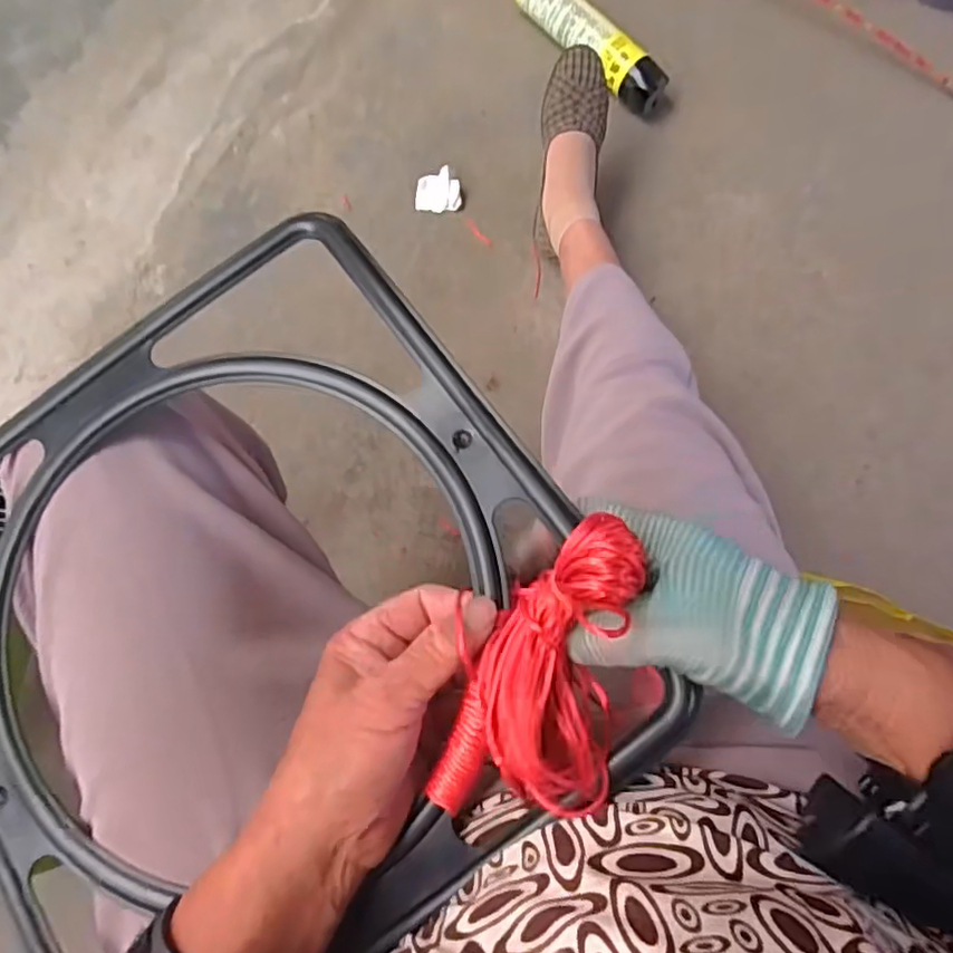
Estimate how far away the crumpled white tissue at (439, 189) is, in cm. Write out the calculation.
Edge pixels: (444, 165), (444, 212)
True size ~ 6.8 cm
Size in the image = 212 - 165 = 47 px
Focal length ~ 650 px
Distance = focal length * true size / size in the image = 650 * 6.8 / 47 = 94.0 cm
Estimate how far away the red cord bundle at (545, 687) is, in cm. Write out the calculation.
Edge pixels: (623, 520), (515, 793)
True size ~ 12.4 cm
Size in the image = sqrt((623 - 515)**2 + (793 - 520)**2) = 294 px
Distance = focal length * true size / size in the image = 650 * 12.4 / 294 = 27.4 cm
